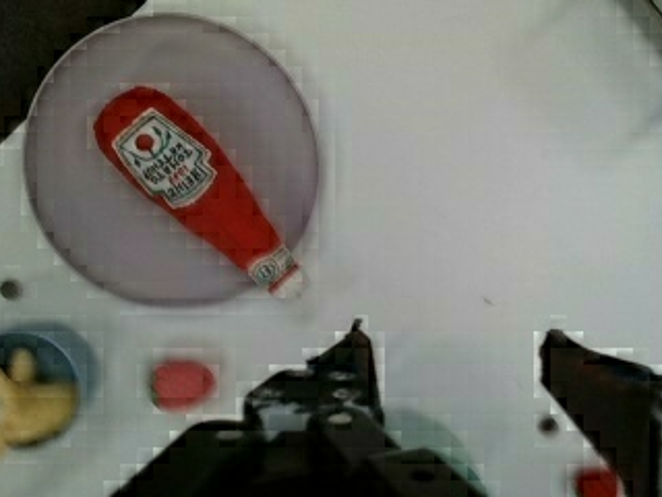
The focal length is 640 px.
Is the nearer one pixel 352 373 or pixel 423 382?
pixel 352 373

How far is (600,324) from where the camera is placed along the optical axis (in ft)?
1.819

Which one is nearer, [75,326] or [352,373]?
[352,373]

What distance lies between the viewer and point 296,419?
0.363 feet

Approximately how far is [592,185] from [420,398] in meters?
0.239

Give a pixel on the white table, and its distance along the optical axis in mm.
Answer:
[509, 187], 559 mm

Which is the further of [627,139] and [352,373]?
[627,139]

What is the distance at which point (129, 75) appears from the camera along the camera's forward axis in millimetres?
529

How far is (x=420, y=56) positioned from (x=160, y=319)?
12.61 inches

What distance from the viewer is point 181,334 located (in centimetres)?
55.9

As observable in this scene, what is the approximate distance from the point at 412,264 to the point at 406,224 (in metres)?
0.035

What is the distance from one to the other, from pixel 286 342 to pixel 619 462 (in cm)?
43.6

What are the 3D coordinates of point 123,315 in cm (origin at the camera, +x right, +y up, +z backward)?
(-18.1, -5.9, -56.0)

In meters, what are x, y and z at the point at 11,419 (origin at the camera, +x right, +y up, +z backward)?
(-0.248, -0.132, -0.501)

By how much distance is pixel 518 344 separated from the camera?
0.555 metres

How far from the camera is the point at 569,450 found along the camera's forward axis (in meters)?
0.548

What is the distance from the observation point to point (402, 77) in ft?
1.809

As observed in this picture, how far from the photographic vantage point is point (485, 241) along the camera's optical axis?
56.0 cm
